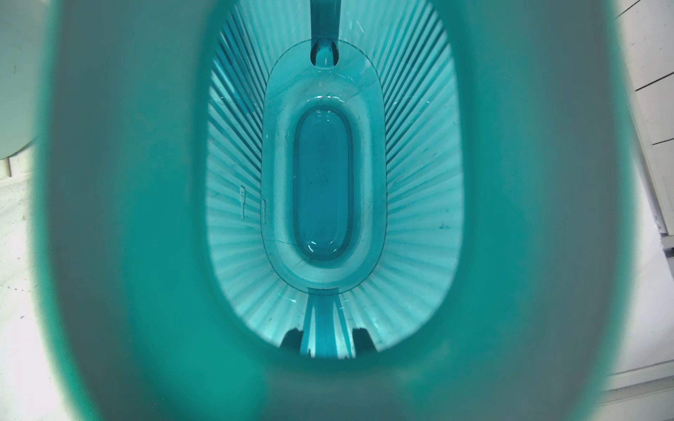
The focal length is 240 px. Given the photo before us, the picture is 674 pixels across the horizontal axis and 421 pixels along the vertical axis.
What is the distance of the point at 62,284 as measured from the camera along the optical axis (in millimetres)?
46

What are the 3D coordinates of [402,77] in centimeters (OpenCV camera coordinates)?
(4.5, -7.6, 14.5)

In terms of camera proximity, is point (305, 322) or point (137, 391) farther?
point (305, 322)

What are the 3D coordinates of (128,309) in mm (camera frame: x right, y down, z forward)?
(-46, 22, 55)

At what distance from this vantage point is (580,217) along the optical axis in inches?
2.37

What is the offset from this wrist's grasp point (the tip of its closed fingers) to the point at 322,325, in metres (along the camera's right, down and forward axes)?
(-0.003, -0.005, 0.005)

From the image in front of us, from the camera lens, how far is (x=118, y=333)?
51 mm

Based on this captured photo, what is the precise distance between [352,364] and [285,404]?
0.078 feet

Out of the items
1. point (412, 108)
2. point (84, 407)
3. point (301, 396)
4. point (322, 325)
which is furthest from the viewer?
point (412, 108)

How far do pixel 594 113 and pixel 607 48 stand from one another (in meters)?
0.049

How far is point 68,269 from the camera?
0.155 ft

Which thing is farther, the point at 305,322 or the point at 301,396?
the point at 305,322

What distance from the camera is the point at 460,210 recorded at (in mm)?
116

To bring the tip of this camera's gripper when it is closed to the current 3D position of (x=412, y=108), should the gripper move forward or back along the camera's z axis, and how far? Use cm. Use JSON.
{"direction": "forward", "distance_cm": 4.6}

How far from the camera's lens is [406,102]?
14.6 centimetres

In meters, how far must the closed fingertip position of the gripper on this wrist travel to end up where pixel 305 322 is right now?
0.017

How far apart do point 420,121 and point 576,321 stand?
0.356 ft

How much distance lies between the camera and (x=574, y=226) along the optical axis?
61mm

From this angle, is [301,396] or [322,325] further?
[322,325]

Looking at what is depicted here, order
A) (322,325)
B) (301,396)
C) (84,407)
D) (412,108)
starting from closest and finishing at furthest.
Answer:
(84,407), (301,396), (322,325), (412,108)

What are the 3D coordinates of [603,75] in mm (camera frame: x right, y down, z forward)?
(70, -32, 60)

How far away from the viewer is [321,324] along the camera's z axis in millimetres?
101

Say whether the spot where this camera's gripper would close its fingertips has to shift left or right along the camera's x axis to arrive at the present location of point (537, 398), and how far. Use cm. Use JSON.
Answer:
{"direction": "right", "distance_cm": 4.7}

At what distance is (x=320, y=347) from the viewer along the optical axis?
3.39 inches

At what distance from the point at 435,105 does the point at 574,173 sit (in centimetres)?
7.7

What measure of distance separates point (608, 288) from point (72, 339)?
0.117 meters

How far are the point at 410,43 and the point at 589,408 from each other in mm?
152
